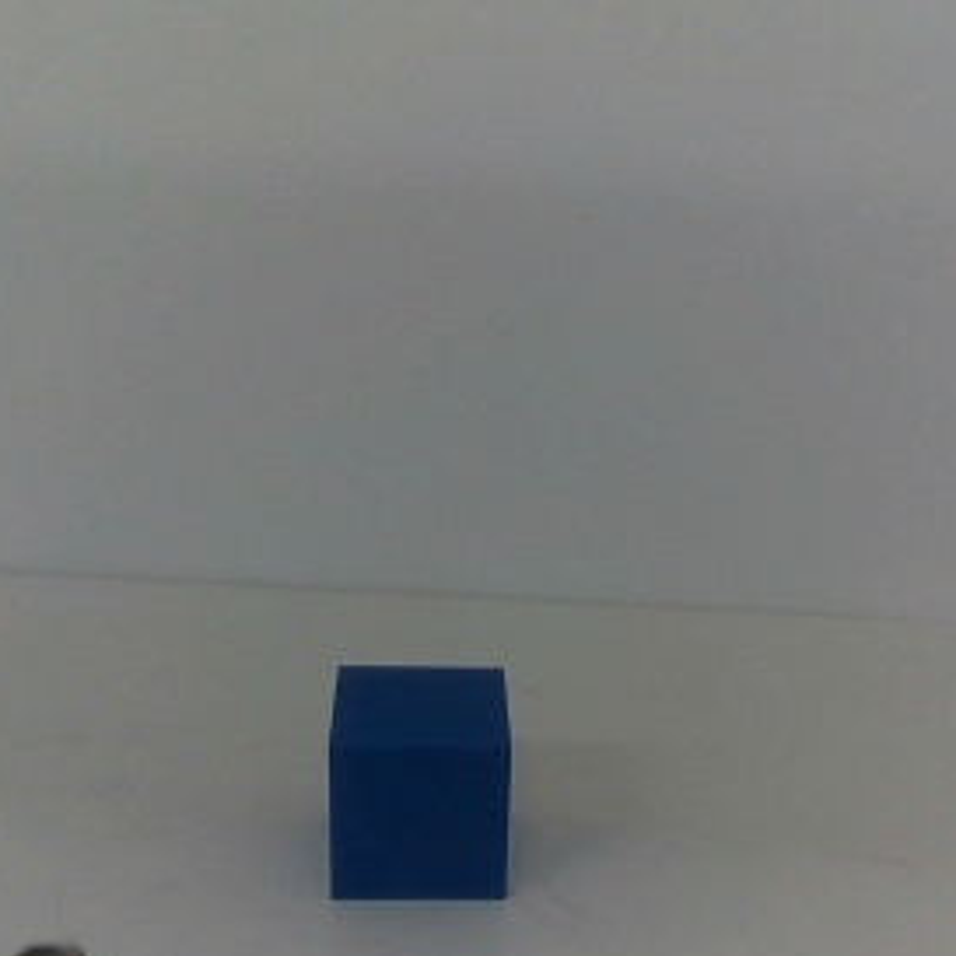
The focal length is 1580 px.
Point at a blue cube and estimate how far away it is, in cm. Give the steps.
Pixel: (418, 737)
Opposite edges: (420, 670), (420, 898)
Size in pixels = 898 - 670 = 228 px
Physical size ≈ 6.6 cm
Depth = focal length × physical size / size in pixels = 1580 × 6.6 / 228 = 45.7 cm
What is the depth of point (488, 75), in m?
0.58
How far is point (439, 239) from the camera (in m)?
0.61
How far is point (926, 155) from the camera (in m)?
0.59
